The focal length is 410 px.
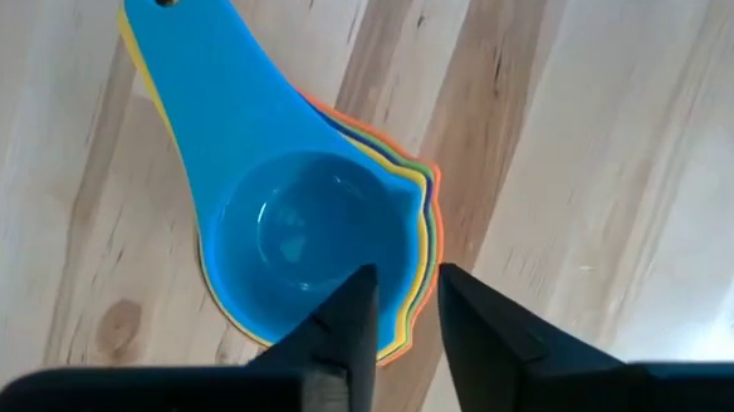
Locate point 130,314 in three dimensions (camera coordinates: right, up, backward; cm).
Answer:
(-11.3, -5.2, -19.4)

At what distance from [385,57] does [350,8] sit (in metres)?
0.027

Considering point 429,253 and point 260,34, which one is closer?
point 429,253

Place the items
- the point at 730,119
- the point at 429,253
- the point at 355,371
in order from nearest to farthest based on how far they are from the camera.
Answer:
the point at 355,371, the point at 429,253, the point at 730,119

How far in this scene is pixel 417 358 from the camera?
20.3 cm

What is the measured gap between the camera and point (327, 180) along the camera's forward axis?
133 millimetres

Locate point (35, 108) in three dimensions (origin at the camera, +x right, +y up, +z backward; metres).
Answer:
(-0.148, 0.043, -0.183)

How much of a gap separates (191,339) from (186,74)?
0.131 metres

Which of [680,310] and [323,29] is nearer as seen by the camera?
[323,29]

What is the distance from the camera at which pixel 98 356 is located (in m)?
0.195

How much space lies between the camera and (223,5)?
0.411ft

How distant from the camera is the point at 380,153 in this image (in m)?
0.129

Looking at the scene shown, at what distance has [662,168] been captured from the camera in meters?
0.201

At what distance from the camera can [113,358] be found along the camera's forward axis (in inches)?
7.71

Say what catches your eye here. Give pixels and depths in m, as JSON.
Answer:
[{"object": "teal cup", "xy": [293, 235], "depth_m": 0.137}]

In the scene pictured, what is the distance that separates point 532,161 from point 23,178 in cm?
23.7

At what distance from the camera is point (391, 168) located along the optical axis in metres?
0.129
